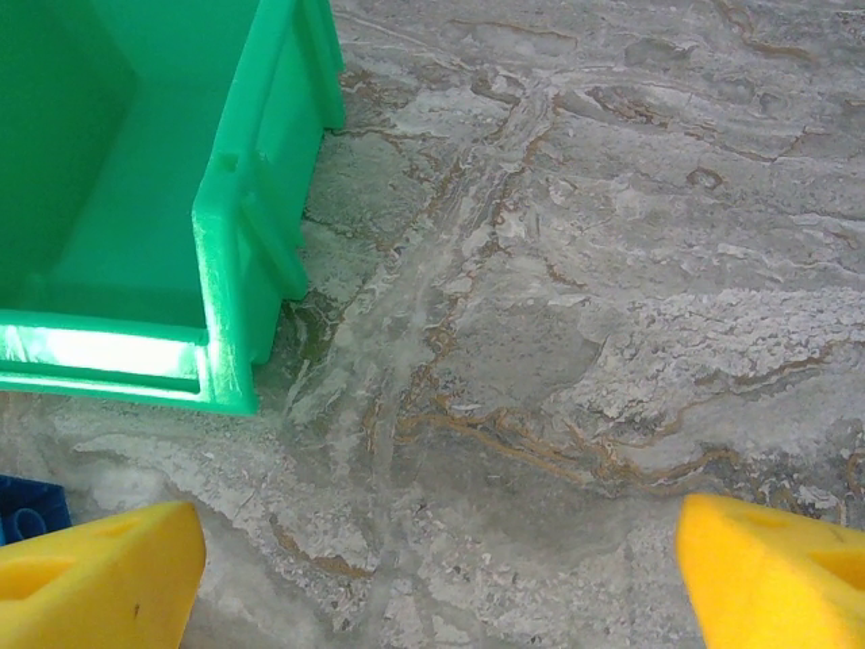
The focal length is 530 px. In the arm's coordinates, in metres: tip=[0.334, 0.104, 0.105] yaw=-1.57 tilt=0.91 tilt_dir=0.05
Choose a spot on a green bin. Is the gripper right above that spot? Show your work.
Green bin: pixel (164, 122)
Where the gripper would land: (456, 554)
Error right in the image ≈ -0.134 m
Error up in the image ≈ 0.193 m
Image right, in the arm's axes = (cos(yaw), sin(yaw)) = (cos(-1.57), sin(-1.57)) = (0.001, -1.000)
Image up, in the arm's axes = (-sin(yaw), cos(yaw)) = (1.000, 0.001)
Move = error right × image right + error up × image up = -0.134 × (0.001, -1.000) + 0.193 × (1.000, 0.001) = (0.193, 0.134) m
Target = tip + move = (0.334, 0.104) + (0.193, 0.134) = (0.527, 0.238) m
Length of the move = √(0.193² + 0.134²) = 0.235 m
Lined up (within 0.02 m)? 0.235 ≥ 0.02, so no
